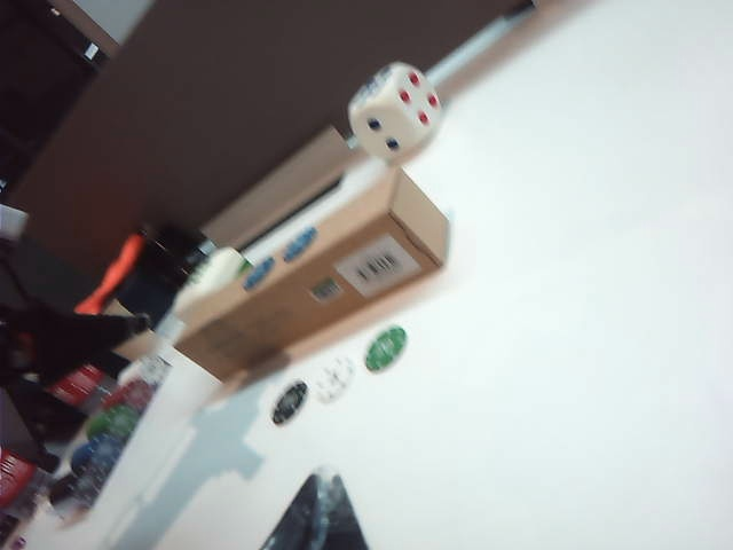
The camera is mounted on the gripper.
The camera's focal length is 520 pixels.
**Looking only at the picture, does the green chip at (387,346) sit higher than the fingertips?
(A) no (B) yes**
(B)

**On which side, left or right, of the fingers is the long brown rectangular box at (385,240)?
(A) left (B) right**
(B)

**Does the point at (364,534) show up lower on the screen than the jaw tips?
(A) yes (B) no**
(A)

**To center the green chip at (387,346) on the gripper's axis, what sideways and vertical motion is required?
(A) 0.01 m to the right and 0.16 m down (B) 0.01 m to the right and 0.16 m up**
(A)

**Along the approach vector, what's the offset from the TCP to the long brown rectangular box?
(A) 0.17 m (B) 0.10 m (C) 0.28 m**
(C)

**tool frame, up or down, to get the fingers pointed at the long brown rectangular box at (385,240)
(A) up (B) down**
(B)

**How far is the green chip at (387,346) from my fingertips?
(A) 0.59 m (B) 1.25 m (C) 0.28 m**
(C)

